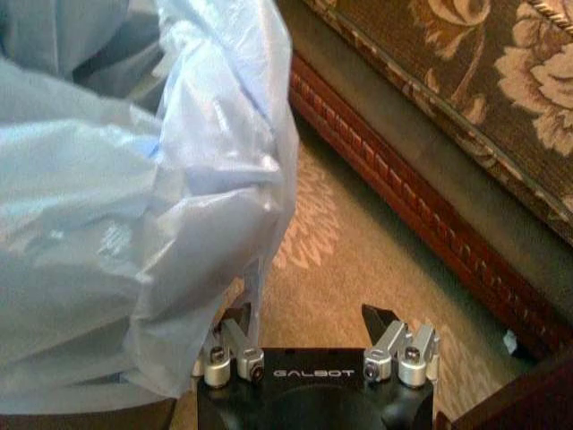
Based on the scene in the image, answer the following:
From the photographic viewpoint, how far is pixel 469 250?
0.633m

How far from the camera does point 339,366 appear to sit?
13.0 centimetres

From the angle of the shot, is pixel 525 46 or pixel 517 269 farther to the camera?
pixel 517 269

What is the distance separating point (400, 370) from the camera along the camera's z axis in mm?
125

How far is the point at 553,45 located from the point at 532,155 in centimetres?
12.4

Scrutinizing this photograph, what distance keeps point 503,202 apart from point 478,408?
1.188 feet

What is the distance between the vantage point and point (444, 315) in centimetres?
68.2

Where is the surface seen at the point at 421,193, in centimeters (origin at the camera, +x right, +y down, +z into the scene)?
(29.3, -4.6, 64.6)

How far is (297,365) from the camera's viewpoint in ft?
0.431

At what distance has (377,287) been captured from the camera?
24.35 inches

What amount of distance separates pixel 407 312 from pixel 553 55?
40.8 centimetres

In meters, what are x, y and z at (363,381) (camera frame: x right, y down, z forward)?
(0.032, 0.051, 0.123)

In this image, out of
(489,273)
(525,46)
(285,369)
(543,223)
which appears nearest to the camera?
(285,369)

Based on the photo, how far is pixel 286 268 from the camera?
0.520m

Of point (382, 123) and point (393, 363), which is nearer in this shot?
point (393, 363)

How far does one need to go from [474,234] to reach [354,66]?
0.376 m

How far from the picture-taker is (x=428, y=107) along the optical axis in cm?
54.0

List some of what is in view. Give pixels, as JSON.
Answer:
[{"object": "garbage bag", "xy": [134, 205]}]
